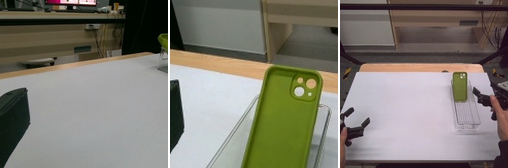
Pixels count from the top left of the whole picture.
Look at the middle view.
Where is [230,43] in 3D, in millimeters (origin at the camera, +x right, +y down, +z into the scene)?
(-185, -319, 1769)

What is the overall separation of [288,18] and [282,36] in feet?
1.445

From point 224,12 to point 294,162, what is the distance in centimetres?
150.6

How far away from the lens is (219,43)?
1.814 m

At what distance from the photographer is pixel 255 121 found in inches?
11.31

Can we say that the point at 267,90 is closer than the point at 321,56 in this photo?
Yes

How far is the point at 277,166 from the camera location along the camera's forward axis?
0.877ft

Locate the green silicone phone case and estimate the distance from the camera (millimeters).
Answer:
[281,129], 277 millimeters

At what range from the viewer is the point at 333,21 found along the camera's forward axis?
1.337m

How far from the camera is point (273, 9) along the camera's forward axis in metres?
1.467

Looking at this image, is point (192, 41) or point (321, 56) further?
point (192, 41)

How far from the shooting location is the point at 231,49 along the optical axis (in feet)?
5.913

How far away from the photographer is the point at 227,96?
0.430 metres

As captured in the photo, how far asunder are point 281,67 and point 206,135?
162 mm

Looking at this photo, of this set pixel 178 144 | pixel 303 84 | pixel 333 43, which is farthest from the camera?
pixel 333 43

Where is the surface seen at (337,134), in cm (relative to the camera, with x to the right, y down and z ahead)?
(12.2, 7.4, 32.5)

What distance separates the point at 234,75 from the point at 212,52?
1.472 meters

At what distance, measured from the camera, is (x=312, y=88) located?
0.918ft
